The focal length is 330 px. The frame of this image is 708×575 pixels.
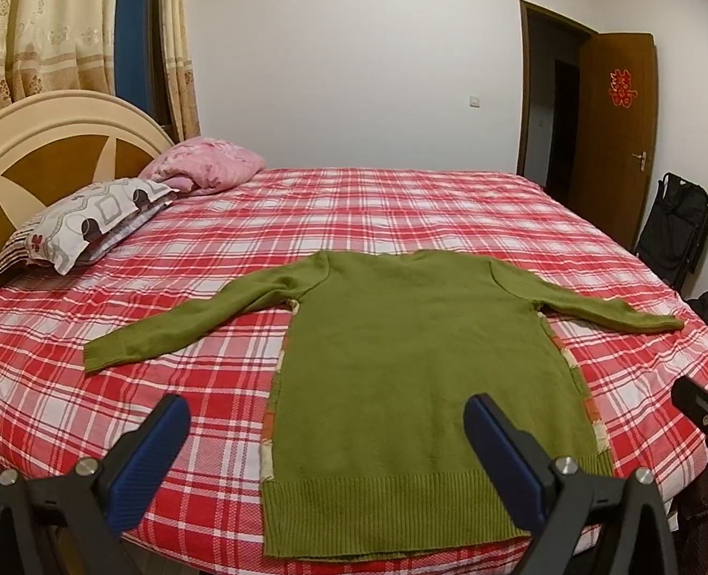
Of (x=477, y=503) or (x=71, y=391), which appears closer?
(x=477, y=503)

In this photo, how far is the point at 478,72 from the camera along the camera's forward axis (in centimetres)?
196.1

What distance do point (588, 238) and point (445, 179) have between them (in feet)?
2.406

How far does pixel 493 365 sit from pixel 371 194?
80.5cm

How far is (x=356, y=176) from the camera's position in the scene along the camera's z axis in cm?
134.3

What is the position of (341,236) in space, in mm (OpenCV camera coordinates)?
(-29, -117, 750)

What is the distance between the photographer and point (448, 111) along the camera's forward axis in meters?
2.112

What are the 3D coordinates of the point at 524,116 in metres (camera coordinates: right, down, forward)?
(1.416, -1.389, 2.144)

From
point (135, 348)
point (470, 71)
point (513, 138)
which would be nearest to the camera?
point (135, 348)

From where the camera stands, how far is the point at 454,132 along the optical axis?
2.191 meters

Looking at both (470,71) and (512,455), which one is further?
(470,71)

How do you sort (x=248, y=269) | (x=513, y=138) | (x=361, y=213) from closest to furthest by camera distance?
(x=248, y=269), (x=361, y=213), (x=513, y=138)

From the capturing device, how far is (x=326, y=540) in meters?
0.227

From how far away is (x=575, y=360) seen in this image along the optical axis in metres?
0.380

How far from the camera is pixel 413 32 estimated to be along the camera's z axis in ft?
5.855

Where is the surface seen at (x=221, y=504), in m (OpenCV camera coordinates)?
(-0.124, 0.209, 0.245)

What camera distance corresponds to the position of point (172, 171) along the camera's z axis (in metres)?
1.082

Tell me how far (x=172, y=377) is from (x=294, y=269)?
31.1 centimetres

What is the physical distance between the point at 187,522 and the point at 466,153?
8.585ft

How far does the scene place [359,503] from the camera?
0.836 feet

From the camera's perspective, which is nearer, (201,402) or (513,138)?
(201,402)

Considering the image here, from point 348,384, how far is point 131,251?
67.7 centimetres

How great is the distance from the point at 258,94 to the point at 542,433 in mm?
2324
